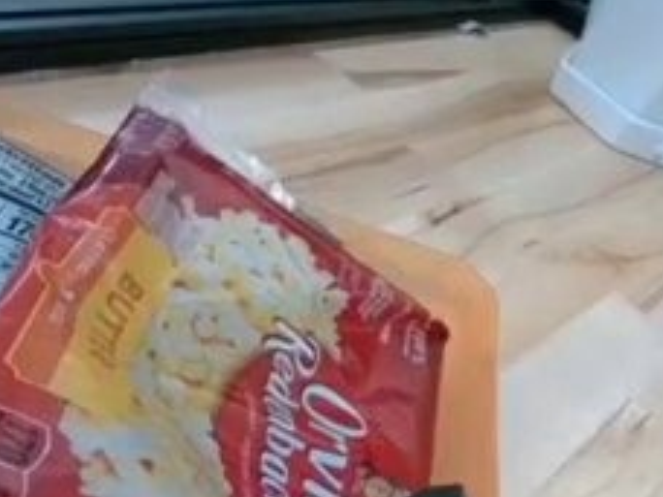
What's the z-distance of pixel (559, 216) from the camera in centimetres? Just the number.
Answer:
49.4
What's the z-distance of pixel (565, 120) from the camera in centimetres? Just the number.
Answer:
60.4
What's the z-distance of pixel (236, 114) from the camera in centimetres? Just the number.
Answer:
46.3
What's the z-distance of pixel (426, 460) from the camera in centimetres? Just the number.
Answer:
25.1
What's the z-distance of pixel (652, 82) from the camera in centimetres? Just the number.
Answer:
56.4
What's the z-distance of pixel (283, 161) from the camera in centimetres? Just the number.
Answer:
44.4
How far apart, point to point, are pixel (236, 114) and pixel (559, 216) in centimetres? Just the number.
Answer:
16.8
Find the real distance, not the image one, between pixel (283, 161) and pixel (565, 120). In centimetres, please. Just the number.
Answer:
23.6
